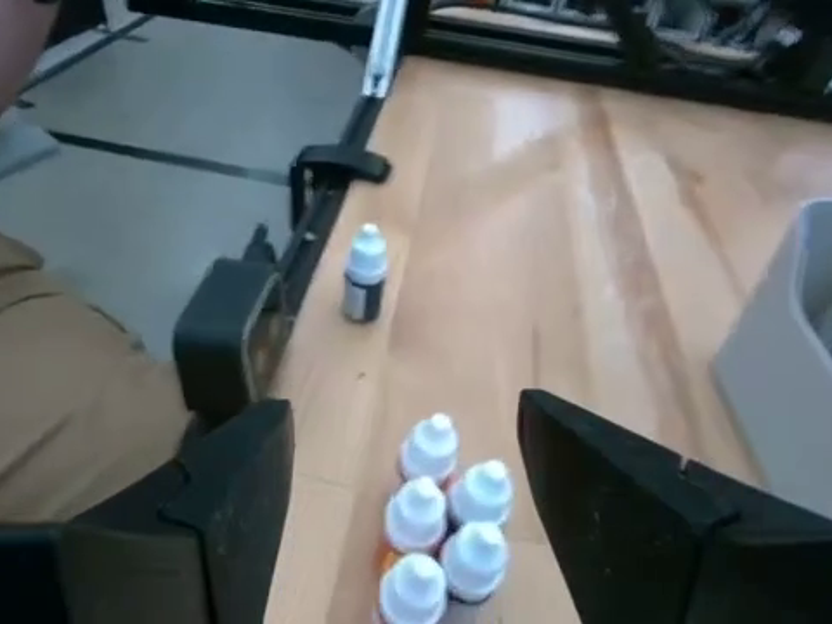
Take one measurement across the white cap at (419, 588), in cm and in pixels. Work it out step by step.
Real size ~ 1.7 cm
Edges: (380, 588), (446, 588)
Size in the image = 446 - 380 = 66 px
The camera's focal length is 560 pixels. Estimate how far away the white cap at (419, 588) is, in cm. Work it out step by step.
Distance from the camera = focal length * real size / size in the image = 560 * 1.7 / 66 = 14.4 cm
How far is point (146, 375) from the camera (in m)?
0.499
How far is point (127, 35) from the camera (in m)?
2.570
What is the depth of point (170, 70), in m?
2.316
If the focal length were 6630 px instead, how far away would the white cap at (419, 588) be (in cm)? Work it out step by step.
Distance from the camera = focal length * real size / size in the image = 6630 * 1.7 / 66 = 170.8 cm
